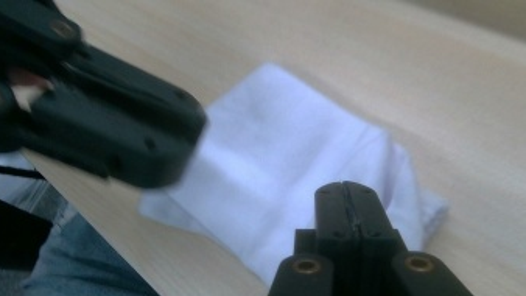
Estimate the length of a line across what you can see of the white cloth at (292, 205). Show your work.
Actual size: about 8.4 cm
Edges: (254, 269), (349, 112)
Size in the image = sqrt((349 - 254)^2 + (269 - 112)^2) = 184 px
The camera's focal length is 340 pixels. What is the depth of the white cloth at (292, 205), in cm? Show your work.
Distance from the camera = focal length * actual size / size in the image = 340 * 8.4 / 184 = 15.5 cm
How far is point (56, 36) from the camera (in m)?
0.10
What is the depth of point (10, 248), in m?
0.36
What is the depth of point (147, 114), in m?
0.09
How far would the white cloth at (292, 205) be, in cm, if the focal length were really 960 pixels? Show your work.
Distance from the camera = focal length * actual size / size in the image = 960 * 8.4 / 184 = 43.8 cm
